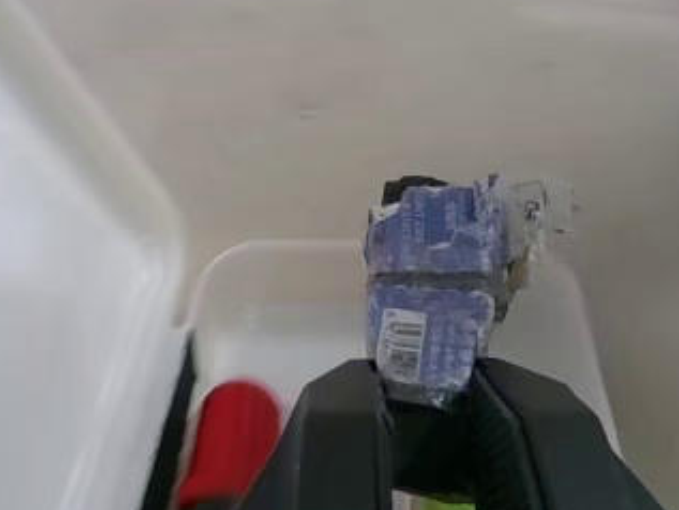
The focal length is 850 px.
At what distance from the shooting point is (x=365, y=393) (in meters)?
0.08

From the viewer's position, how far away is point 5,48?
16.2 centimetres

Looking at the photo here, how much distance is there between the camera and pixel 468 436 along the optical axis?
0.09m

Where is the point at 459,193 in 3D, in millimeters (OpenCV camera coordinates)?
(15, -7, 108)

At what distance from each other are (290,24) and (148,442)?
0.677 feet

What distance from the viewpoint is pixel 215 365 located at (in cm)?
17.8

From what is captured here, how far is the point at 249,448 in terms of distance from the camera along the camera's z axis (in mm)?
157

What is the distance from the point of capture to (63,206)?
17.0cm

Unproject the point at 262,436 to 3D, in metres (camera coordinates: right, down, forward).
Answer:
(-0.015, 0.035, 0.161)

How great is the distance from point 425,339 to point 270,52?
0.744 ft

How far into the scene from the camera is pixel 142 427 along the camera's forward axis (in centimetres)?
16.1

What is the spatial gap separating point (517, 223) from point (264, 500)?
5.4cm

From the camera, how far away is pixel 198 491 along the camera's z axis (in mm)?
150

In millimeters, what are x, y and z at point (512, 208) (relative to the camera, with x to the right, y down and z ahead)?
(22, -6, 108)

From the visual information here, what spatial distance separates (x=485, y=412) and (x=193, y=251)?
139 mm

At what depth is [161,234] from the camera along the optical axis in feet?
0.64

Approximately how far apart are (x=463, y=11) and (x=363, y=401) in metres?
0.28

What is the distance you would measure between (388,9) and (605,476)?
0.29 meters
